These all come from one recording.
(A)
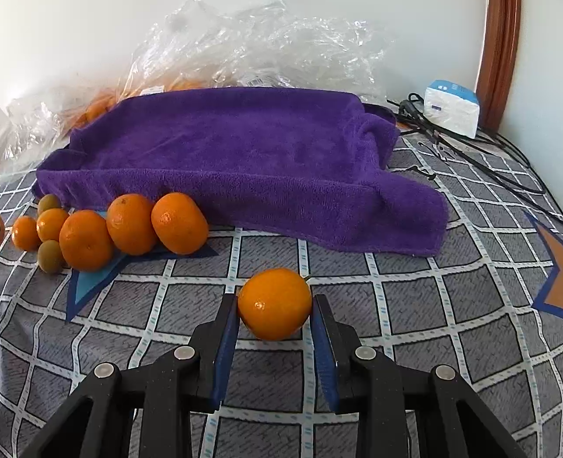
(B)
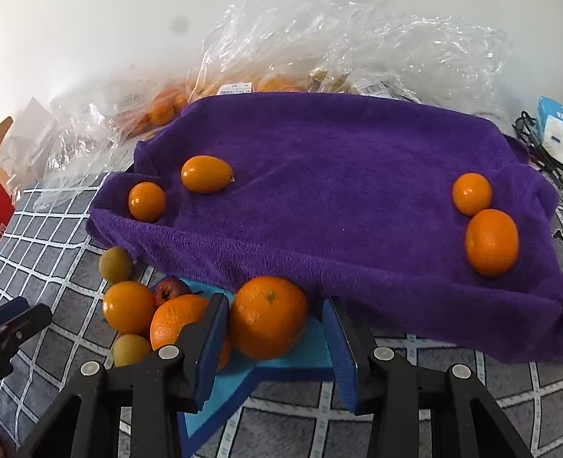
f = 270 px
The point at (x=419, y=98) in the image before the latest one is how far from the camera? 16 inches
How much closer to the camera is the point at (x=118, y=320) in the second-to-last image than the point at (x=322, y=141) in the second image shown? 5 inches
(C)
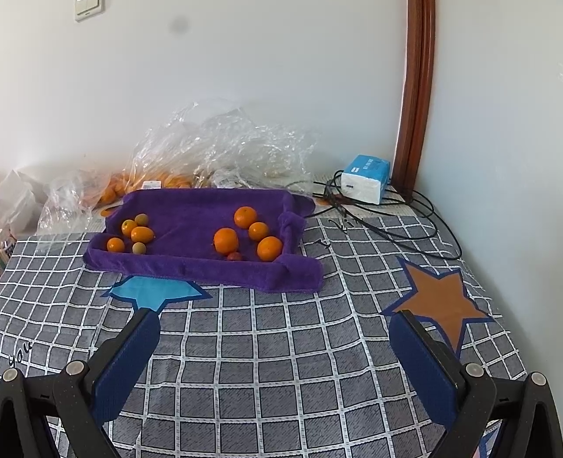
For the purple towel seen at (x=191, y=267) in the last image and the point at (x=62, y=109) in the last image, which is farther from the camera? the point at (x=62, y=109) in the last image
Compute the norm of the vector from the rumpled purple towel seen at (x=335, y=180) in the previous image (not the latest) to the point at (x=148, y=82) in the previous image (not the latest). 14 inches
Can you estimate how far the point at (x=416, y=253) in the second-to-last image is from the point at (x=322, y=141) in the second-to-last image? 6 inches
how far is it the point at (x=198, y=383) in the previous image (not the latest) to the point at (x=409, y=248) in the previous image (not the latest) 5 inches
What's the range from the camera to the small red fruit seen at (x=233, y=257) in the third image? 15 inches
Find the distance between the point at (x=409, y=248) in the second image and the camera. 6 inches
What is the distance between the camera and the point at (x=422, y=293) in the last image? 14 inches
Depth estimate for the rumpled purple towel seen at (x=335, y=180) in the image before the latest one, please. 8 inches
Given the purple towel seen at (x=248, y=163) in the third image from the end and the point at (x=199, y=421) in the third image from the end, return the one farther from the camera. the purple towel seen at (x=248, y=163) in the third image from the end
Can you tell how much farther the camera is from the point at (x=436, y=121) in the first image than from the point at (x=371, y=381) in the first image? 11 inches
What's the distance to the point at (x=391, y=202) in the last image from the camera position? 22 inches
